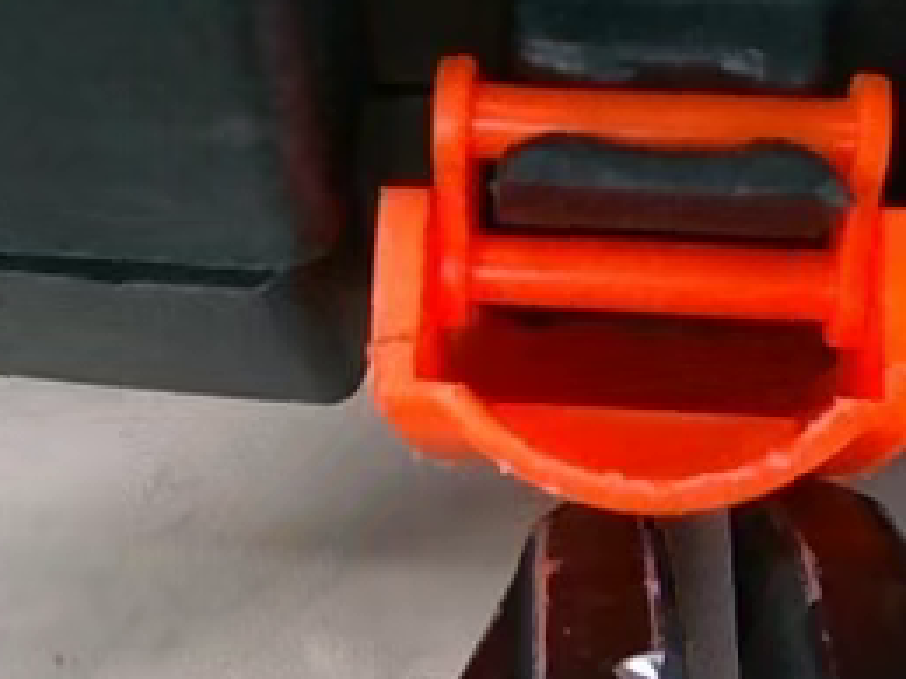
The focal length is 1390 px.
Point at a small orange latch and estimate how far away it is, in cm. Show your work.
Pixel: (645, 376)
Edge pixels: (648, 513), (665, 93)
Size in the image = √((665 − 648)² + (513 − 93)²) = 420 px
True size ≈ 2.1 cm
Depth = focal length × true size / size in the image = 1390 × 2.1 / 420 = 7.0 cm
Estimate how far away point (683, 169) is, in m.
0.067
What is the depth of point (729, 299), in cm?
7.0
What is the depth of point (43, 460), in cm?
11.0
